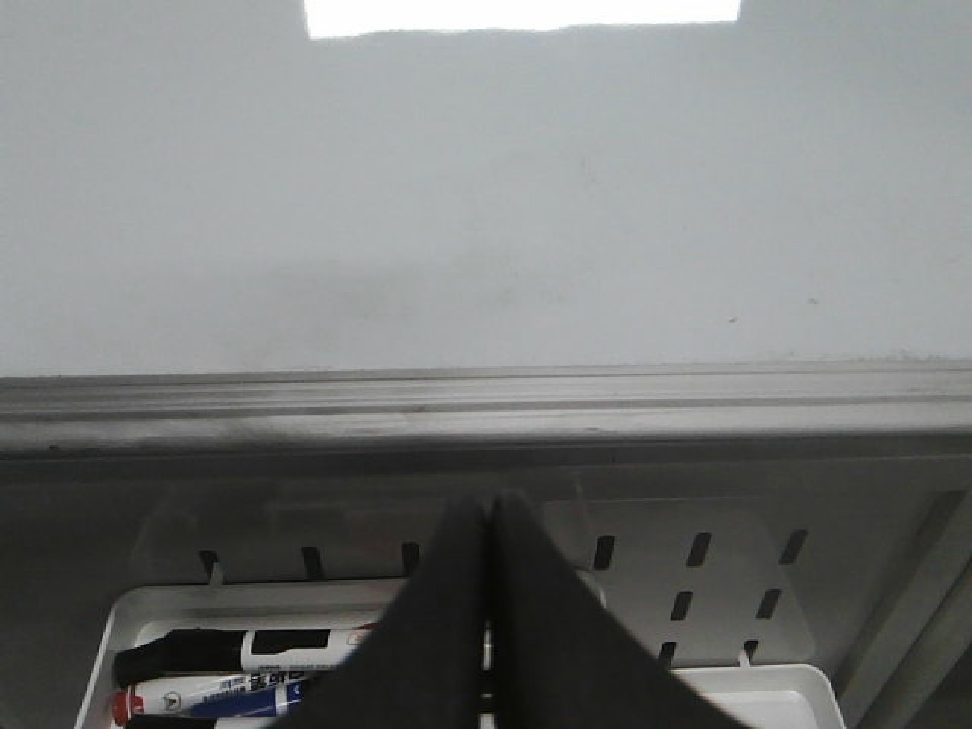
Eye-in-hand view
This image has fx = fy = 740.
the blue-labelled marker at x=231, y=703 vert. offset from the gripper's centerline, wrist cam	15.2cm down
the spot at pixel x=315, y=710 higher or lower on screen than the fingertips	lower
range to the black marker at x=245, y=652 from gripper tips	21.9cm
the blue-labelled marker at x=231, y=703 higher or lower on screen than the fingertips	lower
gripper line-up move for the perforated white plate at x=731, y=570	10.3cm to the right and 12.8cm down
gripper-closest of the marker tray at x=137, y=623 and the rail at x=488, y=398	the rail
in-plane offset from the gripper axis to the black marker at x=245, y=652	9.5cm to the left and 14.3cm down
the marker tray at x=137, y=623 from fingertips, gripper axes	14.3cm to the left, 14.1cm down and 15.1cm forward
